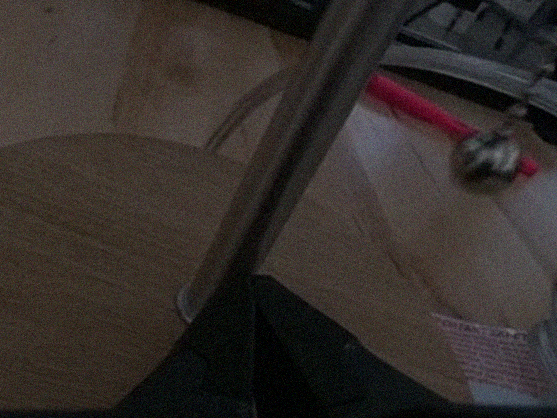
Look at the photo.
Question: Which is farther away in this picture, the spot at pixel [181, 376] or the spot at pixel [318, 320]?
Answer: The spot at pixel [318, 320].

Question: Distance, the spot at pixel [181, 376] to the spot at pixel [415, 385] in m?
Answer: 0.028 meters.

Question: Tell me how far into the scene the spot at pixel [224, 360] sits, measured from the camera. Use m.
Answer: 0.069 meters.

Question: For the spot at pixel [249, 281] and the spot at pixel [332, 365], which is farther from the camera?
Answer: The spot at pixel [249, 281].

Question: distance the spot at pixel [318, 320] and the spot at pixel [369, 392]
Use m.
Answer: 0.023 meters.

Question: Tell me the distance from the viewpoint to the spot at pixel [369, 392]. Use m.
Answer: 0.064 meters.

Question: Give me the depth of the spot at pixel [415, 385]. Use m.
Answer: 0.068 meters.

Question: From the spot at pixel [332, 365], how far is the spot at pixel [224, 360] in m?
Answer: 0.014 meters.

